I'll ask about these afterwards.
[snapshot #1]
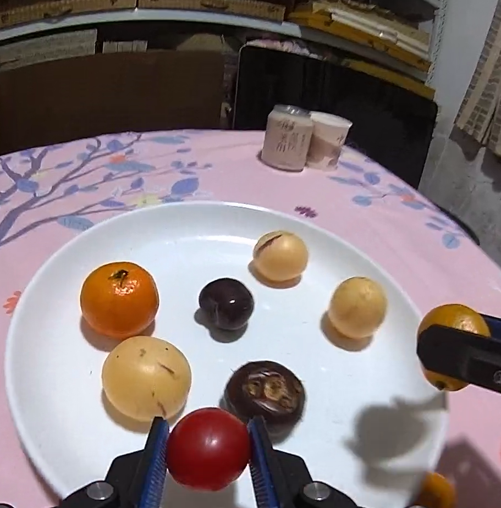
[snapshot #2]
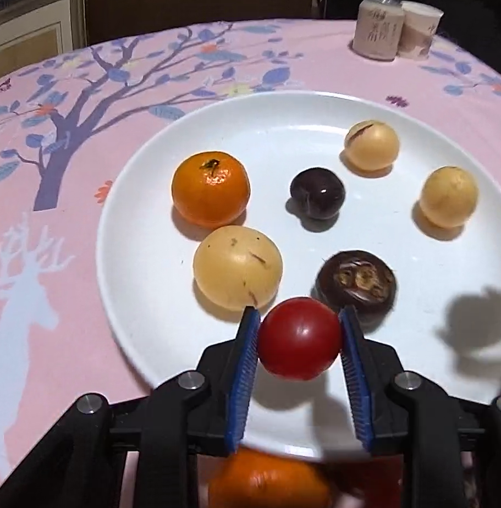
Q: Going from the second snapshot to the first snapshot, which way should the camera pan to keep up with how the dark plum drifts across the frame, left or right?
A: left
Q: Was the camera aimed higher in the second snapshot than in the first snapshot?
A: no
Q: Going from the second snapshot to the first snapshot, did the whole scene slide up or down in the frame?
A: down
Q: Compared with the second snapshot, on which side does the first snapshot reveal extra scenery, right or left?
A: right
